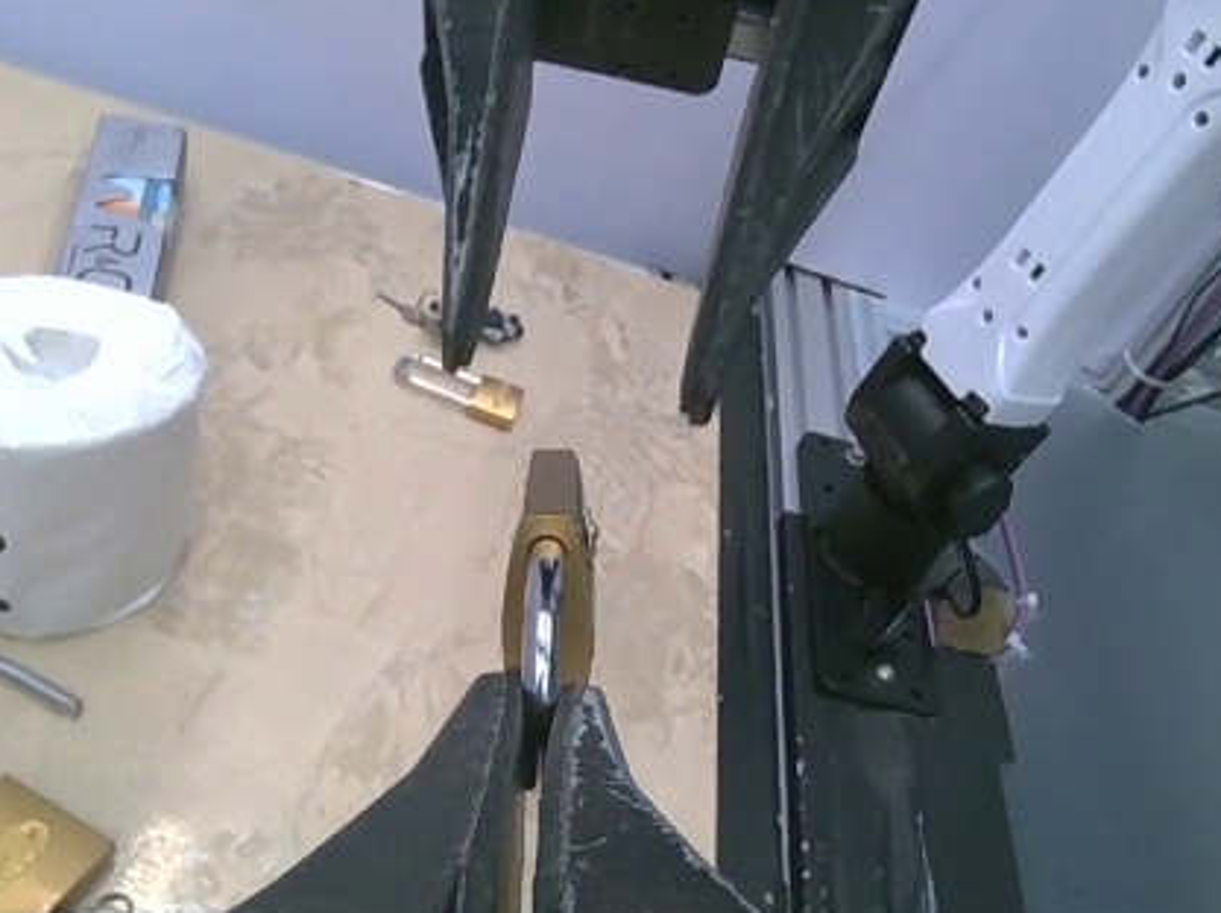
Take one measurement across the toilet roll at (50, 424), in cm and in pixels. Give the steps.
Physical size: about 14.3 cm
Edge pixels: (41, 275), (63, 629)
Size in the image = sqrt((63 - 41)^2 + (629 - 275)^2) = 355 px
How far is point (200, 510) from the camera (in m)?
0.543
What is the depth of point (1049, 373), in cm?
51.7
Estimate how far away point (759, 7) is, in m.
0.214
